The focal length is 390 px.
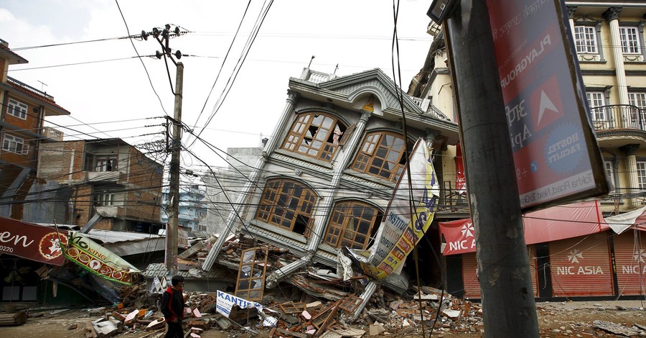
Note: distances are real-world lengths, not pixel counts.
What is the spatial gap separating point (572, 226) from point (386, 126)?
354 inches

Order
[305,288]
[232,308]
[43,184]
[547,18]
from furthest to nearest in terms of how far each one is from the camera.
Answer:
[43,184]
[305,288]
[232,308]
[547,18]

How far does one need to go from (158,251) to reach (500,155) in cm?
2143

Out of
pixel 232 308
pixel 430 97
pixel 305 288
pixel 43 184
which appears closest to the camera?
pixel 232 308

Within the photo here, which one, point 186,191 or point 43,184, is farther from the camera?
point 43,184

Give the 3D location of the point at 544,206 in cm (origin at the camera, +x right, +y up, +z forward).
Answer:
(162, -27, 284)

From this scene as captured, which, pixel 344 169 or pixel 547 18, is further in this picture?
pixel 344 169

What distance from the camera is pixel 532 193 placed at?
2.92 meters

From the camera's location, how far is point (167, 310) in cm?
809

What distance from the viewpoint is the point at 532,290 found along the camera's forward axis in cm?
264

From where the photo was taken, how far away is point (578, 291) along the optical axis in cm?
1712

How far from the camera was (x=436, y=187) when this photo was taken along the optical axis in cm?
1580

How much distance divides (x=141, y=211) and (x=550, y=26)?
126 feet

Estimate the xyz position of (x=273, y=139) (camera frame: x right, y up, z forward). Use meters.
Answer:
(-2.30, 1.36, 18.19)

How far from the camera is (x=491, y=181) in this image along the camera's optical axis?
2.72 meters

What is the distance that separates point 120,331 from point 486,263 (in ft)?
44.1

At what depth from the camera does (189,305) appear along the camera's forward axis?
14.7 metres

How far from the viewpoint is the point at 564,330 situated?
41.9 ft

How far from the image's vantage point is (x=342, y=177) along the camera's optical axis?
58.3 feet

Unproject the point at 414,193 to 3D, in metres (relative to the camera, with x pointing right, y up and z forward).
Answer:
(3.71, -1.00, 15.75)

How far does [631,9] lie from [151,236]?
28.6 m

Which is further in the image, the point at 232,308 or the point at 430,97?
the point at 430,97

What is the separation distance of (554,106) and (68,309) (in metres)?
18.7
